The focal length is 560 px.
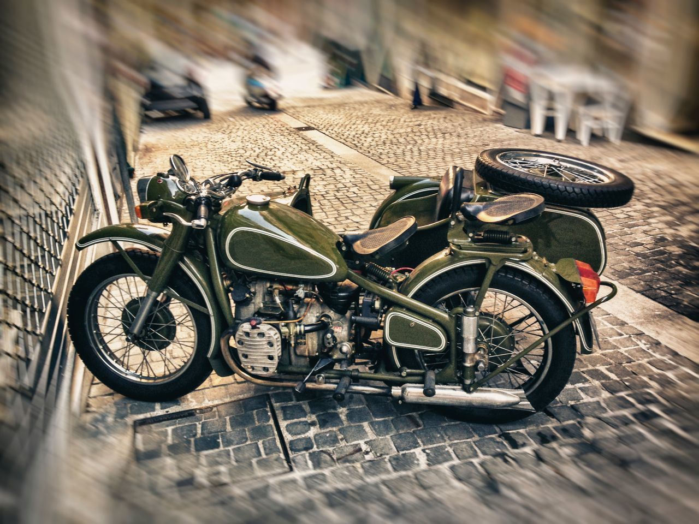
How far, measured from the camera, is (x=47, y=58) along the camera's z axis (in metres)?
0.64

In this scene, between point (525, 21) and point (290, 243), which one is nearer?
point (525, 21)

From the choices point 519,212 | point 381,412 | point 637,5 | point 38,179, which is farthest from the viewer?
point 381,412

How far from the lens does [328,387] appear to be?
3031 mm

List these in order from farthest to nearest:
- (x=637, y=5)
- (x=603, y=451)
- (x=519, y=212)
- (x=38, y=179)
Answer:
(x=519, y=212), (x=38, y=179), (x=603, y=451), (x=637, y=5)

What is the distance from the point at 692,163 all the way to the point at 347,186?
6602 millimetres

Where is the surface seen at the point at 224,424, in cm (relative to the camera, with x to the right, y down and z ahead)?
(-69, 90, 311)

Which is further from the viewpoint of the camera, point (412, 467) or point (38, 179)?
point (412, 467)

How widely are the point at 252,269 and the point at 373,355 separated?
883mm

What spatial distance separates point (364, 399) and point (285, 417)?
493 millimetres

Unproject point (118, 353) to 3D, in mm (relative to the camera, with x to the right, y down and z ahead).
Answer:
(-1502, 594, 3658)

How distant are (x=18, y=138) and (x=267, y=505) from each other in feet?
1.98

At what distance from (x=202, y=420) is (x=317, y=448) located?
0.68 m

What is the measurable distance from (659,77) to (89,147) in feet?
3.08

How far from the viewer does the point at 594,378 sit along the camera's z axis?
11.6 feet

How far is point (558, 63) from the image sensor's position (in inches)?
26.5

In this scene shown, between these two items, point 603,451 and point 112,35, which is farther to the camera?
point 603,451

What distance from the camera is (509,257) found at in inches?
110

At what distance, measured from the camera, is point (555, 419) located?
318 centimetres

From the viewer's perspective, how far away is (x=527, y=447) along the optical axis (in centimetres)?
295

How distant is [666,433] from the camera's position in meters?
0.91

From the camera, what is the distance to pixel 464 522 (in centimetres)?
82

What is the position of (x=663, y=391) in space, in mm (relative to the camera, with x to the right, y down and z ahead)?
(652, 269, 1170)
